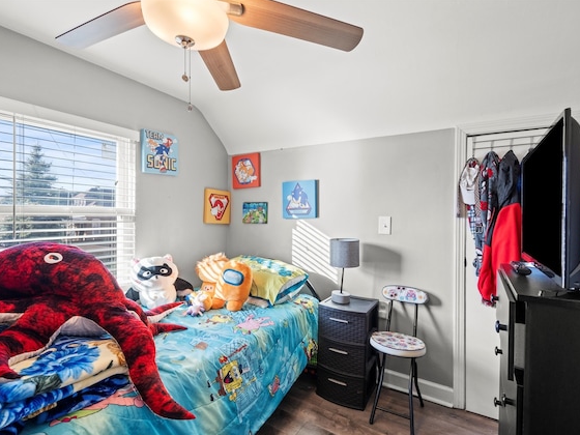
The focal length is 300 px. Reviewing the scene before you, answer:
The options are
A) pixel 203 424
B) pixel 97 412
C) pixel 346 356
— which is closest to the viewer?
pixel 97 412

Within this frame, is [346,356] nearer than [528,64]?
No

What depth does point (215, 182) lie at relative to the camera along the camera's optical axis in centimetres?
306

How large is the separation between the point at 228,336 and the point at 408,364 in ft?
5.08

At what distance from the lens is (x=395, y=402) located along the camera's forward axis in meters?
2.25

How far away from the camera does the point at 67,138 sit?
1909mm

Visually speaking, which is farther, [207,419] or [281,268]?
[281,268]

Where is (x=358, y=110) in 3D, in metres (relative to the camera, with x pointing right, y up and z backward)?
(0.54, 0.85, -2.37)

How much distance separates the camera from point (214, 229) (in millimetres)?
3056

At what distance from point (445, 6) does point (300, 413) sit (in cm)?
255

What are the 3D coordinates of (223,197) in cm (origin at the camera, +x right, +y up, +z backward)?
(-72, 22, -312)

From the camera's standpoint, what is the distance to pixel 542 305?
83cm

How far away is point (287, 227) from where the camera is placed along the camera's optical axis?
2.89m

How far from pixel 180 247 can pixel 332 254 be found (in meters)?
1.37

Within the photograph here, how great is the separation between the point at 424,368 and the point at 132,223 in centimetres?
253

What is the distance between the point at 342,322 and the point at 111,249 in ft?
5.93

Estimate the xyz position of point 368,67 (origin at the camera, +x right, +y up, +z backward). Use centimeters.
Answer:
(52, 100, -201)

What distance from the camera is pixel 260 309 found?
7.24 ft

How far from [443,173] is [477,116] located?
0.43 metres

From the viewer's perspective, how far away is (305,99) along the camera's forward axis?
2.41 m

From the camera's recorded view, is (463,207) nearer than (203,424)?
No

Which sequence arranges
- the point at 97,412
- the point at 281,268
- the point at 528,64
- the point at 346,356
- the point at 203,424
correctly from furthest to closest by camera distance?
1. the point at 281,268
2. the point at 346,356
3. the point at 528,64
4. the point at 203,424
5. the point at 97,412

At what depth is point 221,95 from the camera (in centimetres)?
256
